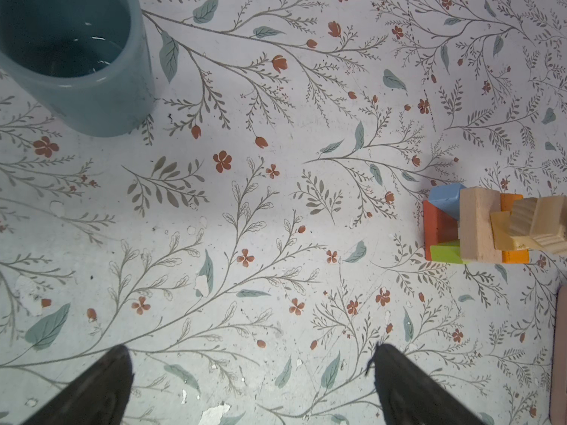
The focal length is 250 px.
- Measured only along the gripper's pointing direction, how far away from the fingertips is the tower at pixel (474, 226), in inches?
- 4.8 in
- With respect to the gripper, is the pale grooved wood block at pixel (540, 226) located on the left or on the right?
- right
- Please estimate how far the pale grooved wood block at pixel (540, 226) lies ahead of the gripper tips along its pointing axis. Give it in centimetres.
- 9.3 cm
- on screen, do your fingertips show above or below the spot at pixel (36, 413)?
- above
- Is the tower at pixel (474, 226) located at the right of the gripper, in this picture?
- yes
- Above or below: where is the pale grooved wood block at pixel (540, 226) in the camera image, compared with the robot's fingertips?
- above
